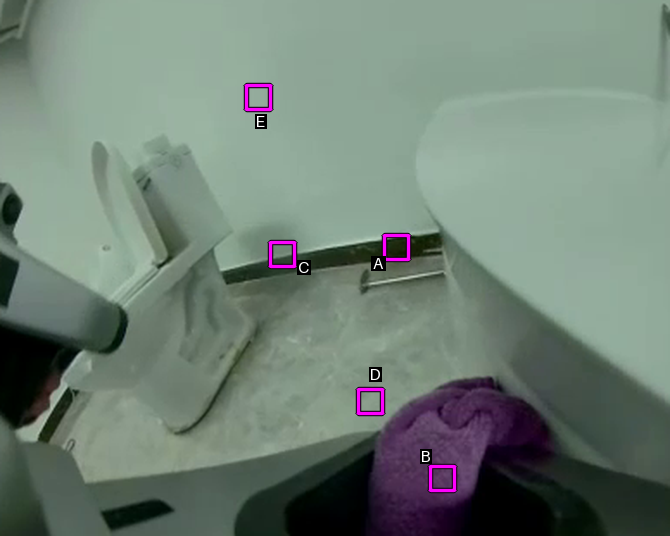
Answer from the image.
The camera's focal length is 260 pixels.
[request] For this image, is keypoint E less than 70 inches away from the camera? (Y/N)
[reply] Y
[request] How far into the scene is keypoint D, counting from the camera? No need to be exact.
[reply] Keypoint D sits about 23 inches away.
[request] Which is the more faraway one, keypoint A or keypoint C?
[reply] Keypoint C.
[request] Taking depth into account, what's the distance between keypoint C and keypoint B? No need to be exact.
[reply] Around 51 inches.
